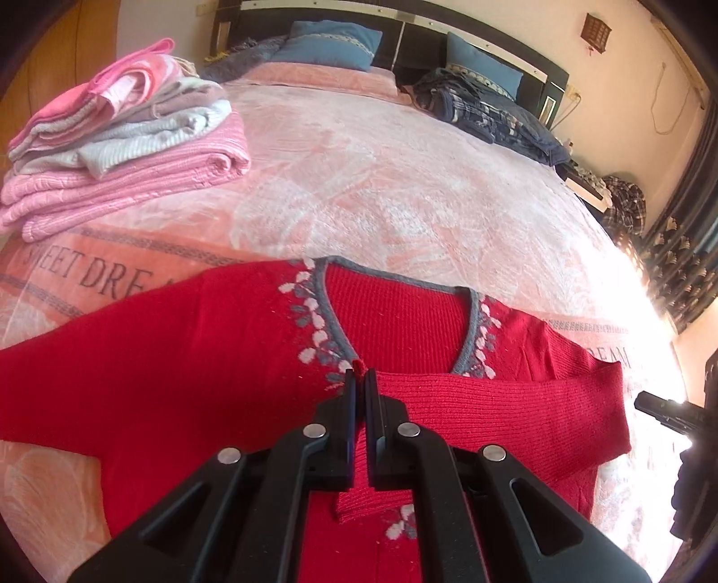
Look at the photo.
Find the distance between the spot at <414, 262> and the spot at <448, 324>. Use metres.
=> 0.083 meters
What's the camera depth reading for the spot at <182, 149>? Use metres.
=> 0.245 meters
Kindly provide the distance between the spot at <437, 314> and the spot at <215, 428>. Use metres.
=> 0.216 meters
